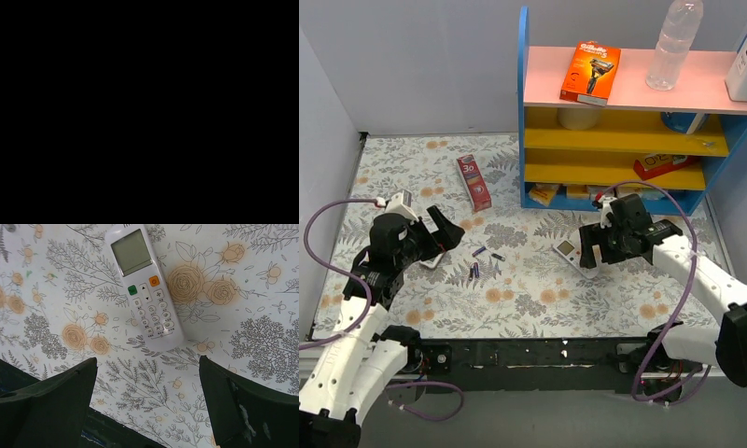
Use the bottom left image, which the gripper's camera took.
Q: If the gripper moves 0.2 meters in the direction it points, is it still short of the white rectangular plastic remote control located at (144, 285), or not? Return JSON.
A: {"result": false}
